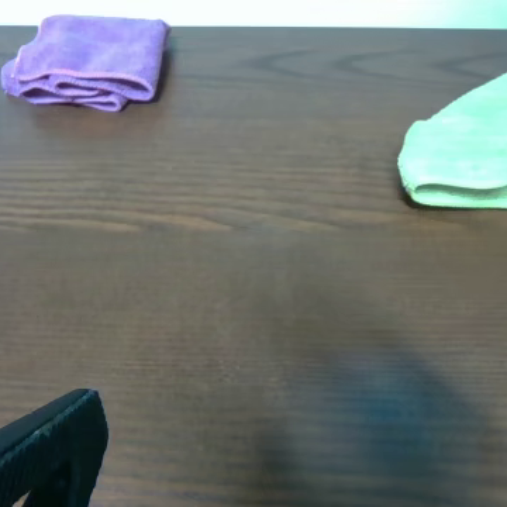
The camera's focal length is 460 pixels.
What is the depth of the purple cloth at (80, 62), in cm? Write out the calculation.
Physical size ≈ 12.6 cm
Edges: (15, 59), (160, 67)
Size in pixels = sqrt((160 - 15)^2 + (67 - 59)^2) = 145 px
Depth = focal length * physical size / size in pixels = 460 * 12.6 / 145 = 40.0 cm
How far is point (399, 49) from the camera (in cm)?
51.0
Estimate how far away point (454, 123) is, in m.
0.336
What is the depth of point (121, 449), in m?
0.212
